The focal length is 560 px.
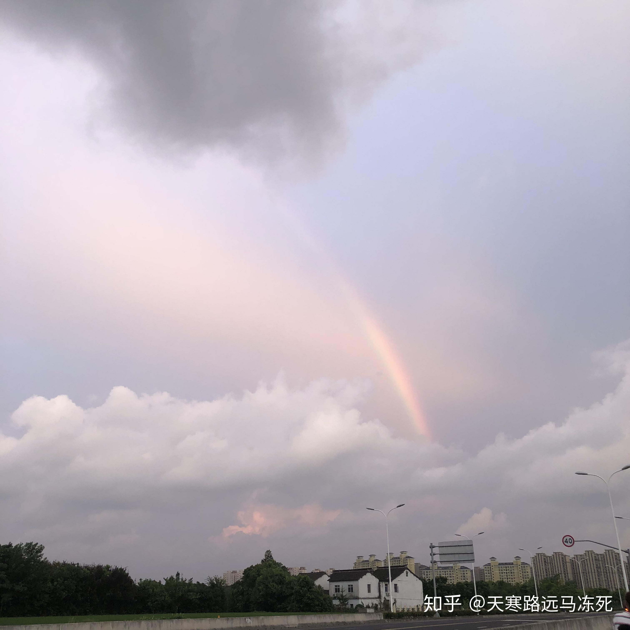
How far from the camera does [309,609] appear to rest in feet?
219

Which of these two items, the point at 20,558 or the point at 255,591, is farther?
the point at 255,591

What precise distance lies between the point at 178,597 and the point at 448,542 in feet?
97.6

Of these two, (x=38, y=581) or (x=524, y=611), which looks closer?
(x=38, y=581)

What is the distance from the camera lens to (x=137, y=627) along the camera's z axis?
27.9m

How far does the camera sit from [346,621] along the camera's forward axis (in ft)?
139

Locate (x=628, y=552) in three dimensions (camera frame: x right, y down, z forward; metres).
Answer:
(28.32, 21.49, 51.06)

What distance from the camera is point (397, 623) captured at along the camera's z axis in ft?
141

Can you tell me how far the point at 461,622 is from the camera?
141 feet

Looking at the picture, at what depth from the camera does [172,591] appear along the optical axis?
61625mm

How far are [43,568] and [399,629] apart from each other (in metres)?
34.3

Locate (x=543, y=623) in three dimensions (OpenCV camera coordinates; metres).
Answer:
(9.02, 12.18, 22.31)

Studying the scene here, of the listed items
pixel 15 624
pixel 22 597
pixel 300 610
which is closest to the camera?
pixel 15 624

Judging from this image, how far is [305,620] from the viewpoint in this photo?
131ft

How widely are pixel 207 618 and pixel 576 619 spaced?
1965cm

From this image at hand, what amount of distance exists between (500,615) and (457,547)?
20.9m

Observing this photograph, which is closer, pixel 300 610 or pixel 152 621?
pixel 152 621

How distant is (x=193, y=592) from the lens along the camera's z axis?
6288 cm

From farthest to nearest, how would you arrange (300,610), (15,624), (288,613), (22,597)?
(300,610) > (288,613) > (22,597) > (15,624)

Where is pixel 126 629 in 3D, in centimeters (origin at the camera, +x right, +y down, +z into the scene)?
(-911, 1516, 2722)

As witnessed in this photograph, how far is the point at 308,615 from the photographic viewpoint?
133ft

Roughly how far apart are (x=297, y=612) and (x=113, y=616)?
119ft

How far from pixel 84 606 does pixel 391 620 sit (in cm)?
2890
